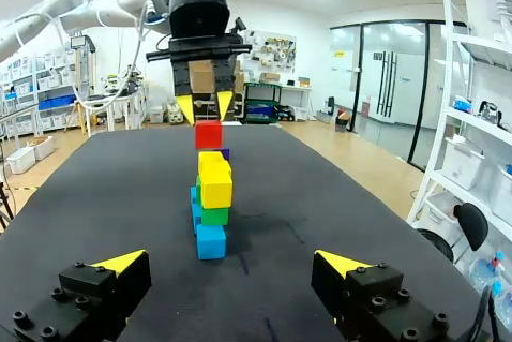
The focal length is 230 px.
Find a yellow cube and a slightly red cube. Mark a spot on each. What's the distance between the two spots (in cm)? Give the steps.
Yellow cube: pixel (216, 181), depth ≈ 22.7 cm
Slightly red cube: pixel (207, 131), depth ≈ 25.8 cm
Offset in the image plane ≈ 5.9 cm
Depth offset = 25.8 - 22.7 = 3.1 cm
Total distance = √(offset in the image plane² + depth offset²) = √(5.9² + 3.1²) = 6.7 cm
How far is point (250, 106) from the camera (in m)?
3.985
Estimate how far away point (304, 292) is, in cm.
20.6
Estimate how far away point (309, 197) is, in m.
0.382
